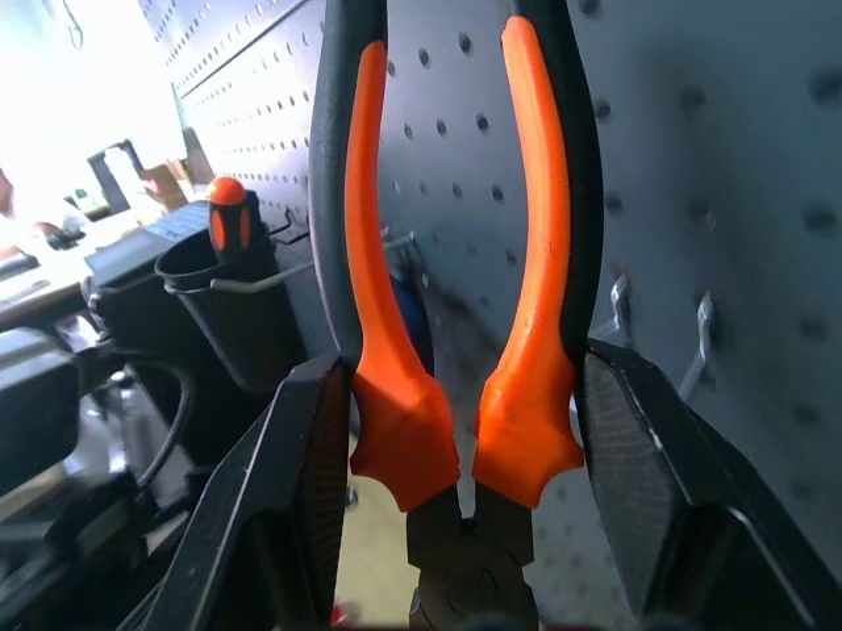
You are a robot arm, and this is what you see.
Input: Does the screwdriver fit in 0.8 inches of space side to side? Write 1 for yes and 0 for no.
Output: 0
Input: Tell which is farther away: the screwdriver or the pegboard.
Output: Of the two, the screwdriver and the pegboard, the farther is the screwdriver.
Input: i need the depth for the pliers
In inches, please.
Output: Measured from the camera, the pliers is 3.5 inches away.
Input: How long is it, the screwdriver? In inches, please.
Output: Tip to tip, the screwdriver measures about 1.9 inches.
